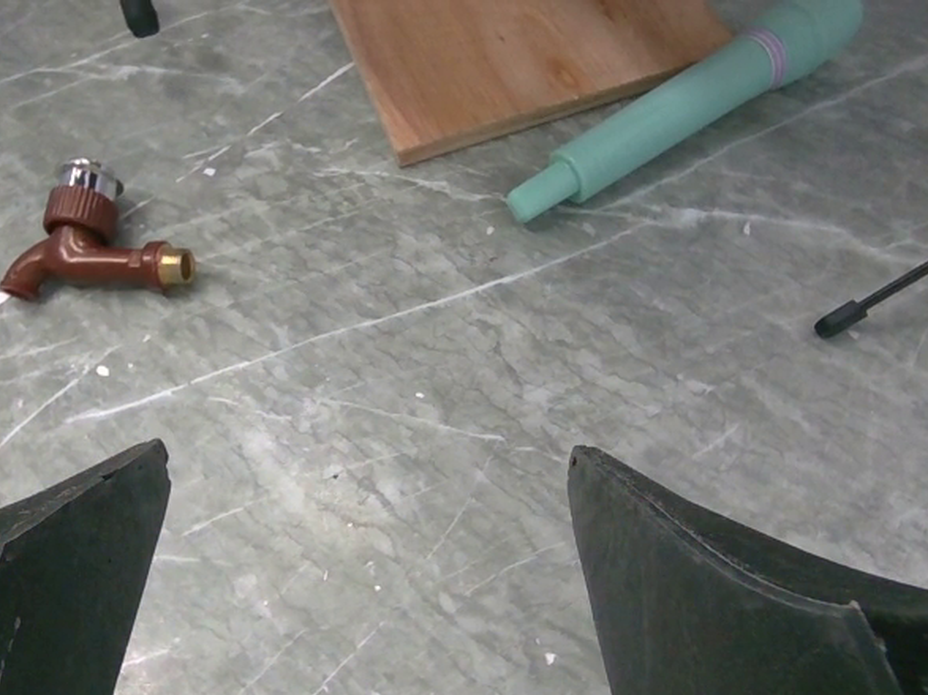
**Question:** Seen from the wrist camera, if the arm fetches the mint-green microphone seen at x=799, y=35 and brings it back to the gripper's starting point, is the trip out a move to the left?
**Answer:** no

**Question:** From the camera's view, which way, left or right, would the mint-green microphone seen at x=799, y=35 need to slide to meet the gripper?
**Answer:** left

